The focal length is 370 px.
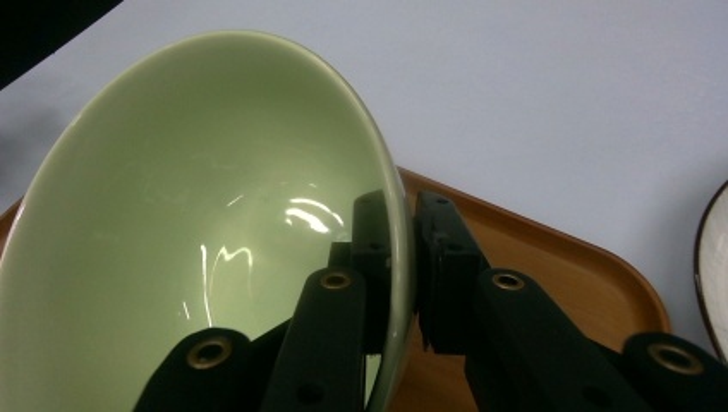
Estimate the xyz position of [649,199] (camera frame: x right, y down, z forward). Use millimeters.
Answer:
(152, -3, 196)

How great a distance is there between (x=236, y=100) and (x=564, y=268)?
17.1 cm

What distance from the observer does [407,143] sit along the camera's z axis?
0.247 meters

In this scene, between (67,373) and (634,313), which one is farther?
(634,313)

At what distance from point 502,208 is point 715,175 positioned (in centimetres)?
11.3

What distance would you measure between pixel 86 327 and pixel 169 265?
0.038 metres

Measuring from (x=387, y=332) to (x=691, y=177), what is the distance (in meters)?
0.214

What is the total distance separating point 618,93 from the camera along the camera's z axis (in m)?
0.235

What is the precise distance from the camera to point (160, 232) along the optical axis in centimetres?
17.2

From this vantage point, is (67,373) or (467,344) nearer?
(467,344)

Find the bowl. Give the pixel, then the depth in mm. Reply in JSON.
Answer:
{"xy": [206, 215], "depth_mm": 177}

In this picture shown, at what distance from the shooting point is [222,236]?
0.583 ft

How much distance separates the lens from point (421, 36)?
301 mm

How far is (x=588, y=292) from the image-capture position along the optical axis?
0.577ft

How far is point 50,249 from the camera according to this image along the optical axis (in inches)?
5.55

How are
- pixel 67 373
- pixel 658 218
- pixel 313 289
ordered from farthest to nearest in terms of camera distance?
pixel 658 218 → pixel 67 373 → pixel 313 289

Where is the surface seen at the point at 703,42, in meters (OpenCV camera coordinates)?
(0.222, -0.107, 0.243)

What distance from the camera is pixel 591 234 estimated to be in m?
0.193
